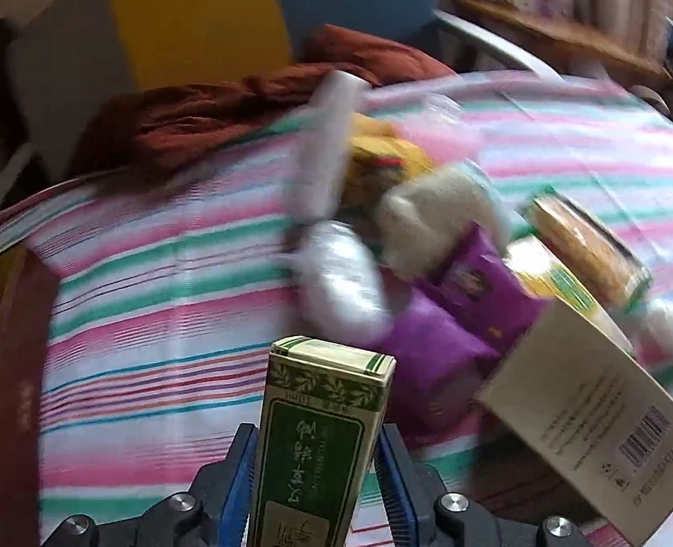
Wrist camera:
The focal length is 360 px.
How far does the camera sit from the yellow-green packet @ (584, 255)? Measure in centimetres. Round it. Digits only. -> 20
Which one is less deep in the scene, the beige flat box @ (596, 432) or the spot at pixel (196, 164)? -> beige flat box @ (596, 432)
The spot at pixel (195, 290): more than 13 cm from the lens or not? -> yep
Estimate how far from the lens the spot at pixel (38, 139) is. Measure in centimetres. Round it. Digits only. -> 73
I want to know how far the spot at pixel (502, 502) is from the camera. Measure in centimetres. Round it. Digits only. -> 13
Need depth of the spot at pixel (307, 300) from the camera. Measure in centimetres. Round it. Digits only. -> 18
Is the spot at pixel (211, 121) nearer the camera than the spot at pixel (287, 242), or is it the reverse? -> spot at pixel (287, 242)
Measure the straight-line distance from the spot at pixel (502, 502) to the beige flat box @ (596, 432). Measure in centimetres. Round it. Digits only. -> 6
